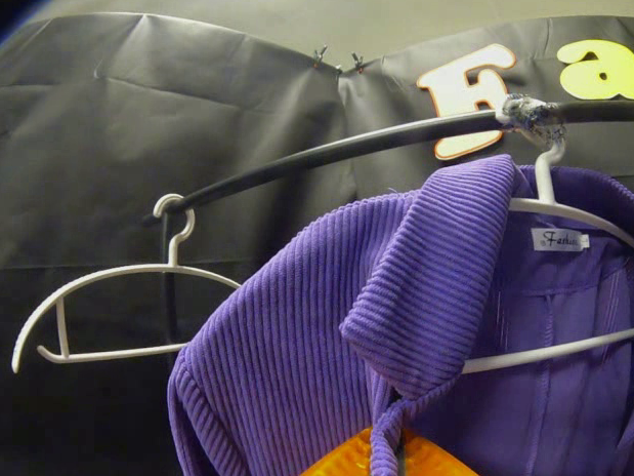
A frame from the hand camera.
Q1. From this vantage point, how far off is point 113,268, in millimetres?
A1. 419 mm.

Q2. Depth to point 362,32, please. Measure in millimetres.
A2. 1019 mm.

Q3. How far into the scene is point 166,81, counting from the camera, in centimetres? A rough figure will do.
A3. 53 cm.

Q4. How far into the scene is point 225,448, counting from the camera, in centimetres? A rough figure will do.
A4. 11 cm.

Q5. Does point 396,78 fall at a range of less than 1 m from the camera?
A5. Yes.

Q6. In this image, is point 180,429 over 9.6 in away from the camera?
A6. No.

